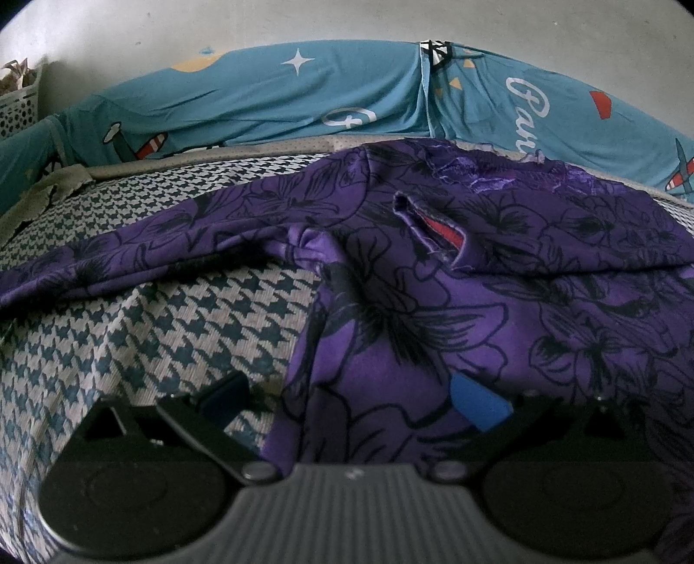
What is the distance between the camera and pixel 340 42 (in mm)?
378

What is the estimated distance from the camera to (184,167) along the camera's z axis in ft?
1.298

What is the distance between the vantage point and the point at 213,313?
0.189 metres

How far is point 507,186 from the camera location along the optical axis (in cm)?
29.2

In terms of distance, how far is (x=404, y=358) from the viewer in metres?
0.152

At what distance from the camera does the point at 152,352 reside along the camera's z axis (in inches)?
6.37

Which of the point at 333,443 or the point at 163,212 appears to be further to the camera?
the point at 163,212

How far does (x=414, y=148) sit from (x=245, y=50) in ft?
1.095

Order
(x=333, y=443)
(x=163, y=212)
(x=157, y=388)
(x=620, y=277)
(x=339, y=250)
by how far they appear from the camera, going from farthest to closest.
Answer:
(x=163, y=212), (x=620, y=277), (x=339, y=250), (x=157, y=388), (x=333, y=443)

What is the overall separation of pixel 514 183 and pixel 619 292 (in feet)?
0.523

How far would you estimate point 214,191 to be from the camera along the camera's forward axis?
0.289 meters

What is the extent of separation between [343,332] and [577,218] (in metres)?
0.252

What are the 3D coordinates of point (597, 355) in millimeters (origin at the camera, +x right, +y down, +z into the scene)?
(141, 33, 148)

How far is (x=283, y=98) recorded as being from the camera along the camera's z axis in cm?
40.0

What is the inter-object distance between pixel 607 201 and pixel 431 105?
27.5 cm

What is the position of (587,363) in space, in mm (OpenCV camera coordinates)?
(128, 36, 142)

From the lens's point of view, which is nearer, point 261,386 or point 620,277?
point 261,386

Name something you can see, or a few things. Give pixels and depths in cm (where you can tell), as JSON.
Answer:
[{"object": "houndstooth bed cover", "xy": [187, 321], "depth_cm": 18.3}, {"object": "white perforated basket", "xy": [20, 102]}]
